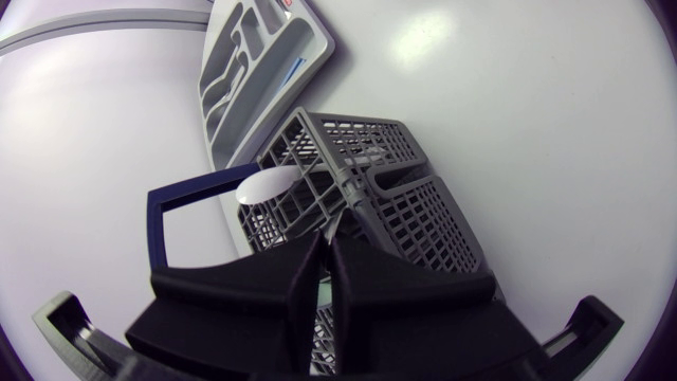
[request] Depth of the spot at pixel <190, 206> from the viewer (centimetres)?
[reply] roughly 59.1 centimetres
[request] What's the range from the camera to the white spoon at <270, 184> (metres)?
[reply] roughly 0.130 metres
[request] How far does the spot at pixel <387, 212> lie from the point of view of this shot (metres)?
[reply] roughly 0.124 metres
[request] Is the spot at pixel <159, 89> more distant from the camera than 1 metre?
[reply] no
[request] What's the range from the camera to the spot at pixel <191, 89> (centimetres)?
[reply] roughly 76.8 centimetres
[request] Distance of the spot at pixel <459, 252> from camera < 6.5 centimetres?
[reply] no
